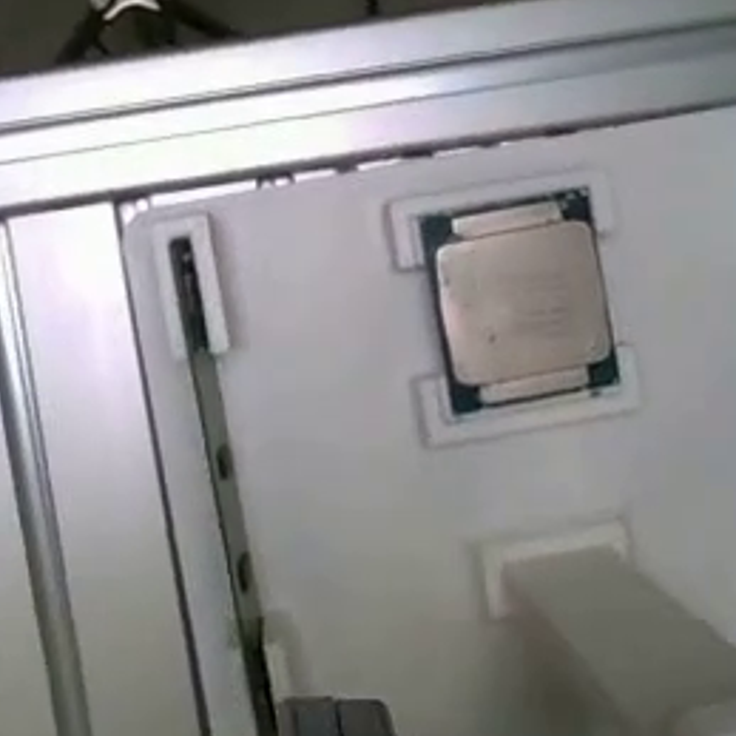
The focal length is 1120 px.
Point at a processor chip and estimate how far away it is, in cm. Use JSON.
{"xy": [518, 271], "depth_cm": 28.9}
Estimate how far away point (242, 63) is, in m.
0.307
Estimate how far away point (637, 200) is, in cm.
30.2
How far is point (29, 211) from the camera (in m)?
0.309
